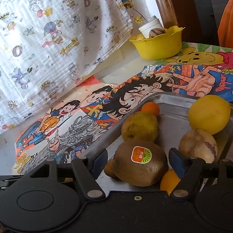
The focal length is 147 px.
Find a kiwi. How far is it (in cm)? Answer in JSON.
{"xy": [141, 163], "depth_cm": 14.6}
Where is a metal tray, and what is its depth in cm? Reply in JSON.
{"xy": [175, 122], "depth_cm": 24.0}
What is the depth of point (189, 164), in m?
0.094
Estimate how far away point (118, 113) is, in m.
0.319
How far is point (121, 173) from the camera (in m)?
0.157
